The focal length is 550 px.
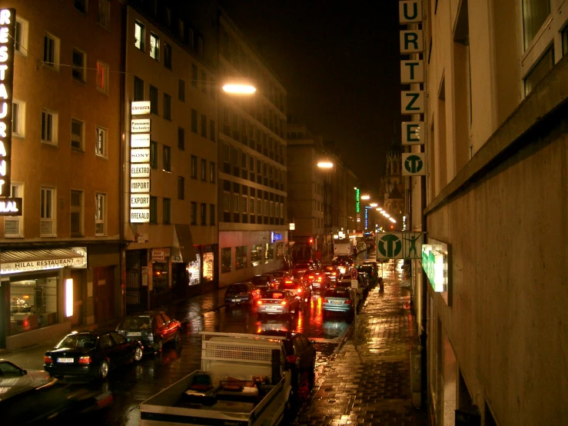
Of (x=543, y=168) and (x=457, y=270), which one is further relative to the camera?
(x=457, y=270)

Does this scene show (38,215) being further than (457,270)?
Yes

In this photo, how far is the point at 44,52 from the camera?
73.9 ft

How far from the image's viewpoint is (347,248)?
71750 mm

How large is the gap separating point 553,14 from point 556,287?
1.56m

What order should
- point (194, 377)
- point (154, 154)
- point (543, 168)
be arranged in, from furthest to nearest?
point (154, 154) → point (194, 377) → point (543, 168)

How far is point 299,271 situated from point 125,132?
22425 mm

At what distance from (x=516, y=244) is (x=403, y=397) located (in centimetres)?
1188

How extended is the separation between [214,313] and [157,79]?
46.7ft

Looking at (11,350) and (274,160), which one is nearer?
(11,350)

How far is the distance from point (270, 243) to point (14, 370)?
48.0 meters

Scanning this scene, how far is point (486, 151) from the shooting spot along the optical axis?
4039mm

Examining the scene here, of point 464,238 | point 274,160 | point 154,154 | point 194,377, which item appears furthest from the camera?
point 274,160

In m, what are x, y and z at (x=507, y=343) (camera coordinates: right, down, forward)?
(1.47, 0.86, 3.61)

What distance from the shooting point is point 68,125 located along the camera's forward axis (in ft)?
78.4

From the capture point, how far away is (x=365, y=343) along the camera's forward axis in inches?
864

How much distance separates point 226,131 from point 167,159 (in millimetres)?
11722

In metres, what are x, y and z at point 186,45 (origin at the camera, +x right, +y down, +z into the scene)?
(-6.61, -11.32, 37.09)

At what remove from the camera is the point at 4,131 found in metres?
18.1

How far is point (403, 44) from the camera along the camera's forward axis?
15.9 meters

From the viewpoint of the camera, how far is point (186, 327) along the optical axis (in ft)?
87.1

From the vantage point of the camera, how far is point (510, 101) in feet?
13.9

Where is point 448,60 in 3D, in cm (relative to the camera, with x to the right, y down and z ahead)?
(241, -223, 802)
